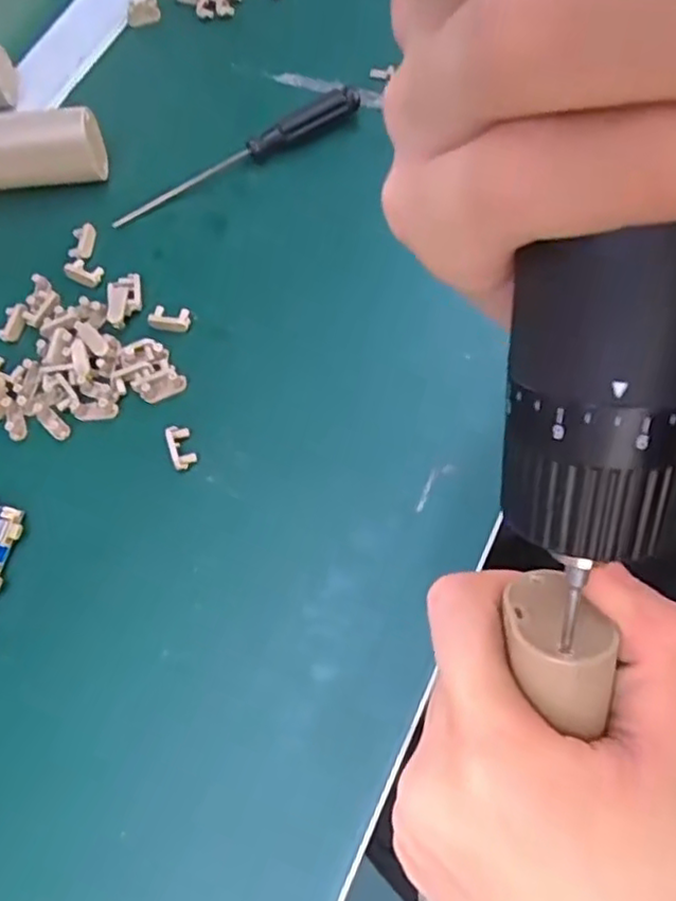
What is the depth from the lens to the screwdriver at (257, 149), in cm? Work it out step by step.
Edge pixels: (113, 225), (359, 96)
Actual span parallel to the image plane ≈ 13.5 cm
Span in pixels = sqrt((359 - 113)^2 + (225 - 96)^2) = 278 px
Focal length ≈ 680 px
Distance from the camera = focal length * actual span / span in pixels = 680 * 13.5 / 278 = 33.0 cm
